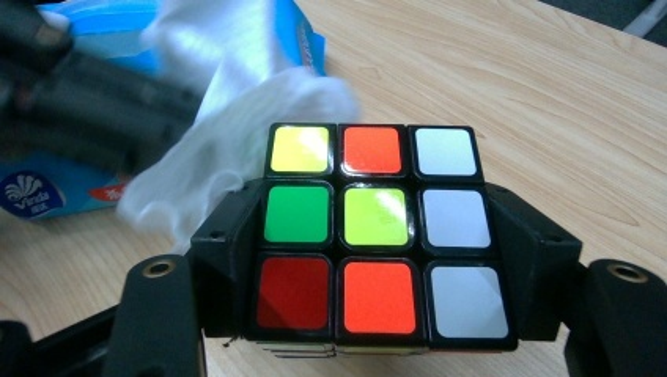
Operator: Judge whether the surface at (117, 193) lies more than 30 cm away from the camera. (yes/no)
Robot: No
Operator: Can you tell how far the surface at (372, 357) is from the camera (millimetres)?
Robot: Roughly 161 mm
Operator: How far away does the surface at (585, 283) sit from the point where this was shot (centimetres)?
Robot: Roughly 6.2 cm
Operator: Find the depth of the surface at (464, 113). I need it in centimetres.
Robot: Roughly 24.8 cm
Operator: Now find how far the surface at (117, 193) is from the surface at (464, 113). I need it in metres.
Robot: Roughly 0.231 m
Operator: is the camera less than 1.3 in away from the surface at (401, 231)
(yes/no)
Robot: No
